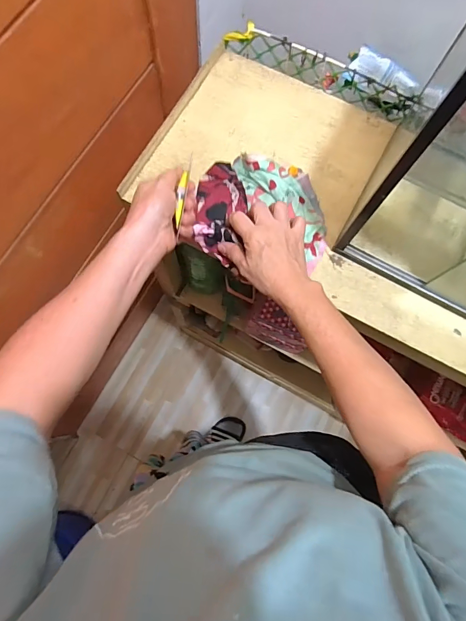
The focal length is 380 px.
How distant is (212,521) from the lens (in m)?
0.273

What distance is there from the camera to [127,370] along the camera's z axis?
1305mm

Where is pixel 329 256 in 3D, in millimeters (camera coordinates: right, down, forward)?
(127, -70, 507)

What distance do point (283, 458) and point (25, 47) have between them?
1.804 ft

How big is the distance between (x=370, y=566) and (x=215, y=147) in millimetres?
509

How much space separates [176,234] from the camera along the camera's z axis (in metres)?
0.422

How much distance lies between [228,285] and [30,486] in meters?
0.602

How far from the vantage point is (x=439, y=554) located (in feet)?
0.815

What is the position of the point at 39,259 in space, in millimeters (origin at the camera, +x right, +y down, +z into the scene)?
(-326, -86, 635)

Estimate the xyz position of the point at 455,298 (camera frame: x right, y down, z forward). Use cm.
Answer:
(28.6, -1.5, 49.9)

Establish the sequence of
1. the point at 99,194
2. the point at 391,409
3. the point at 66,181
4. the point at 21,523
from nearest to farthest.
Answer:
the point at 21,523 → the point at 391,409 → the point at 66,181 → the point at 99,194

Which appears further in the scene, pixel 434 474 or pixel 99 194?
pixel 99 194

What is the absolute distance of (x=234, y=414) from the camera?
1.299 m

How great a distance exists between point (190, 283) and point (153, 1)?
1.620ft

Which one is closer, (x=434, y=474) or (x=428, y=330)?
(x=434, y=474)

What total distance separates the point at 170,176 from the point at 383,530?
0.383 metres

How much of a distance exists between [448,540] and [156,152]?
527 millimetres

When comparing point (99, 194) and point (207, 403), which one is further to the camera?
point (207, 403)

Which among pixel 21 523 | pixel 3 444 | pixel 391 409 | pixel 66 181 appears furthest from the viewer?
pixel 66 181

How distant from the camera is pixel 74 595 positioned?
0.695ft

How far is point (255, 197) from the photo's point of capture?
511 mm

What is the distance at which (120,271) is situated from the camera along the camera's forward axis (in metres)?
0.362

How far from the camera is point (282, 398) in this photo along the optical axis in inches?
52.19
